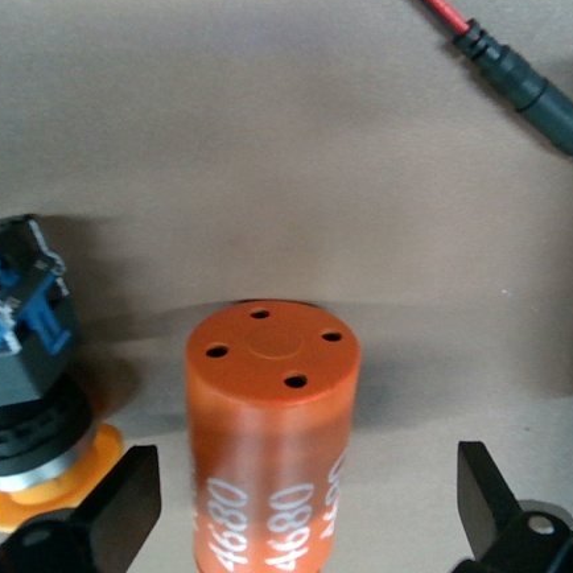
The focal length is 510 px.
- hand move to the orange cylinder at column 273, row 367: 0.7 centimeters to the left, then 3.9 centimeters up, then 3.5 centimeters back
